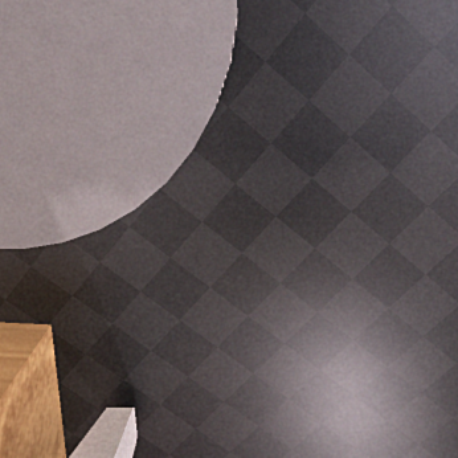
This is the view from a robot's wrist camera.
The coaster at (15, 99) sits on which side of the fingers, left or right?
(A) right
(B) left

B

